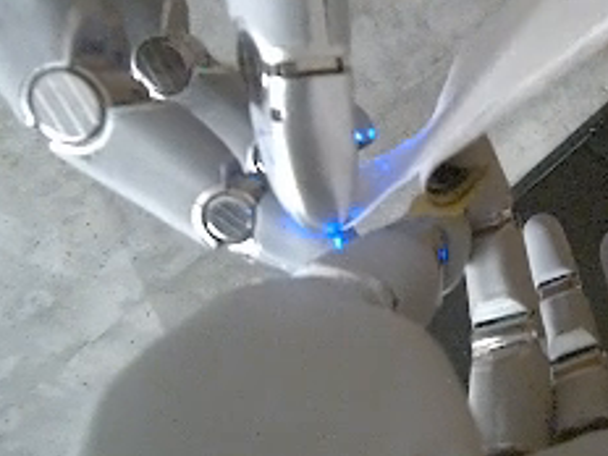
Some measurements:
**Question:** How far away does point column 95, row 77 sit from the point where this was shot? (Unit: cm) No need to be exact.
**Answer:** The distance from the camera to point column 95, row 77 is 13cm.

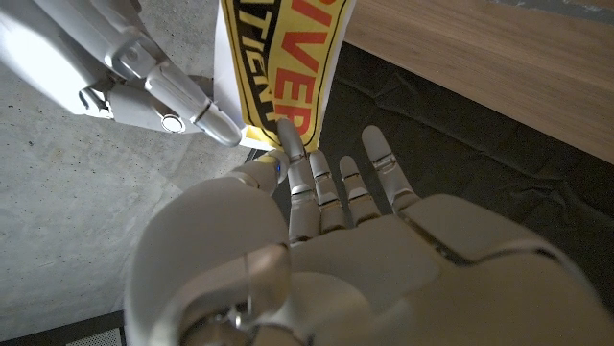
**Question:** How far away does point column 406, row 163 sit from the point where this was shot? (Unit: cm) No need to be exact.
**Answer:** The distance from the camera to point column 406, row 163 is 54cm.

